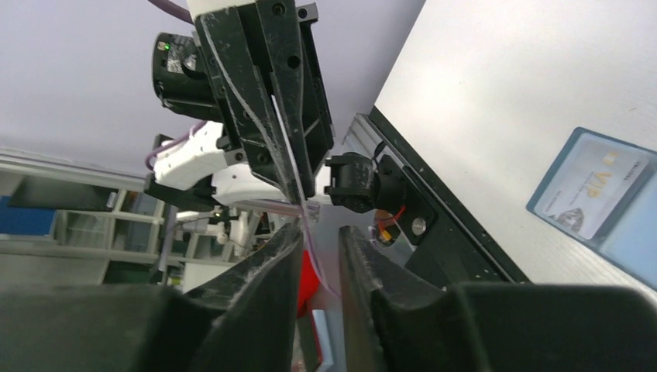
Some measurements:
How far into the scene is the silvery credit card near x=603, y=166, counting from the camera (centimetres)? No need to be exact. approximately 31 centimetres
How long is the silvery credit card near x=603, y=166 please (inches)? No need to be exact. approximately 4 inches
